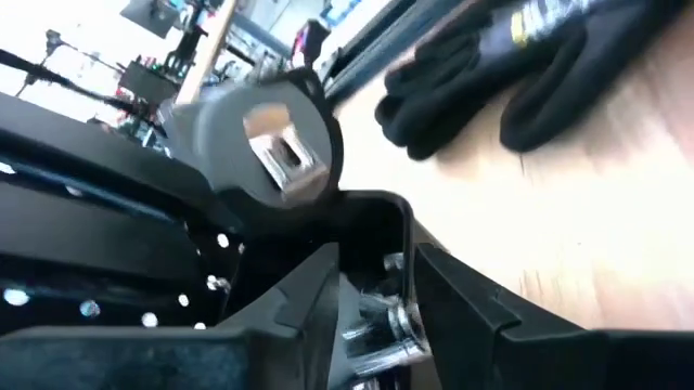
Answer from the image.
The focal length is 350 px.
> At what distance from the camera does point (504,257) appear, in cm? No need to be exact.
19 centimetres
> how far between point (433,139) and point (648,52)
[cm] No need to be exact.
12 centimetres
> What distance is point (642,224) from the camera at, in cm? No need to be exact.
14 centimetres
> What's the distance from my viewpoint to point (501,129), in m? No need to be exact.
0.18 metres
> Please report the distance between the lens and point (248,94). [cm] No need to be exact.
13 centimetres
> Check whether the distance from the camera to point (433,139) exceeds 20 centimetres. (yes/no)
yes
